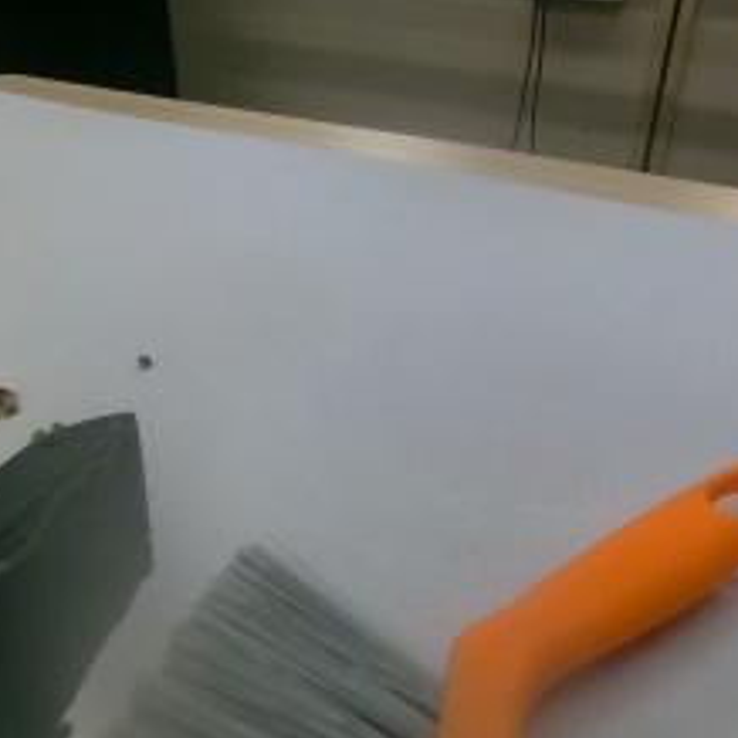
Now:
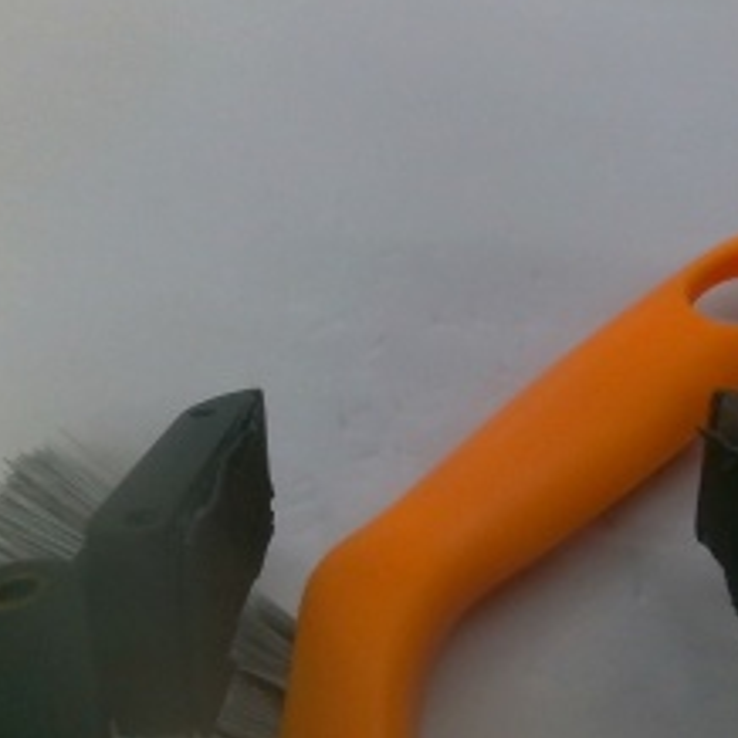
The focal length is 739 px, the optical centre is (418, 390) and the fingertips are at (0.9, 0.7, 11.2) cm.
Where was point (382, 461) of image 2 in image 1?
[487, 589]
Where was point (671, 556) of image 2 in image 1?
[694, 675]
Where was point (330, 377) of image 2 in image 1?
[447, 529]
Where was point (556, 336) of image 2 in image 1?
[609, 520]
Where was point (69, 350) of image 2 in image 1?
[262, 485]
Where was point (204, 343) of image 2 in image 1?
[357, 495]
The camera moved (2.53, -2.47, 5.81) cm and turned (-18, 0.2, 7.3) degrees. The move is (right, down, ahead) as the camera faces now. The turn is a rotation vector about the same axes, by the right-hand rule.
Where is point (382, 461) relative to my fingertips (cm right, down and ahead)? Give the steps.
Match in image 1: (487, 589)
Lens distortion: small
With the camera's turn undone = (487, 589) rotated by (18, -0.2, -7.3) degrees = (492, 343)
Disparity in y = 343 - 461 = -118 px
Pixels from centre = 343 - 390 = -47 px
Depth = (focal length · move down - pixels from centre · move ahead) / disparity = (739 · (-2.47) - (-47) · 5.81) / (-118) = (-1825.33 - (-273.07)) / (-118) = -1552.26 / (-118) = 13.2 cm
Right of the camera = (x - centre x) · depth / focal length = (382 - 418) · 13.2 / 739 = -0.6 cm
Down from the camera = (y - centre y) · depth / focal length = (461 - 390) · 13.2 / 739 = 1.3 cm
Offset = (right, down, depth) - fingertips = (-0.6, 1.3, 13.2) - (0.9, 0.7, 11.2) = (-1.5, 0.6, 2.0) cm
Between the fingers? no
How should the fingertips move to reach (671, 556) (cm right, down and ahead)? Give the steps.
Match in image 1: (694, 675)
Lens distortion: small
With the camera's turn undone = (694, 675) rotated by (18, -0.2, -7.3) degrees = (693, 396)
Disparity in y = 396 - 556 = -160 px
Pixels from centre = 396 - 390 = 6 px
Depth = (focal length · move down - pixels from centre · move ahead) / disparity = (739 · (-2.47) - 6 · 5.81) / (-160) = (-1825.33 - 34.86) / (-160) = -1860.19 / (-160) = 11.6 cm
Right of the camera = (x - centre x) · depth / focal length = (671 - 418) · 11.6 / 739 = 4.0 cm
Down from the camera = (y - centre y) · depth / focal length = (556 - 390) · 11.6 / 739 = 2.6 cm
Offset = (right, down, depth) - fingertips = (4.0, 2.6, 11.6) - (0.9, 0.7, 11.2) = (3.1, 1.9, 0.4) cm
Between the fingers? no
